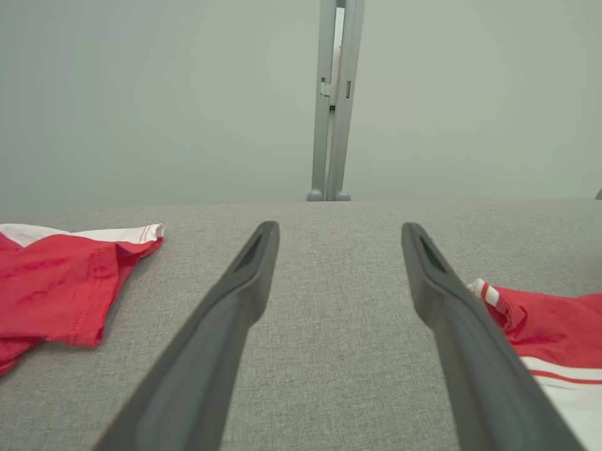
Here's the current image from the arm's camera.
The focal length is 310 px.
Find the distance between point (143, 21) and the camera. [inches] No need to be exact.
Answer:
Along the camera's viewing axis, point (143, 21) is 22 inches out.
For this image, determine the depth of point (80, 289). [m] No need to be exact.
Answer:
In camera coordinates, point (80, 289) has a depth of 0.25 meters.
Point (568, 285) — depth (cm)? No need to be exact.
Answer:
The z-distance from the camera to point (568, 285) is 29 centimeters.
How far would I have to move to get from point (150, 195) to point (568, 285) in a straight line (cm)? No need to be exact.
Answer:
The 3D distance between point (150, 195) and point (568, 285) comes to 77 centimeters.
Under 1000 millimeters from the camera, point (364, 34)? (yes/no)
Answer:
yes
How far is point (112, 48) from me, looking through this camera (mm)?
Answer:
From where the picture was taken, point (112, 48) is about 568 millimeters away.
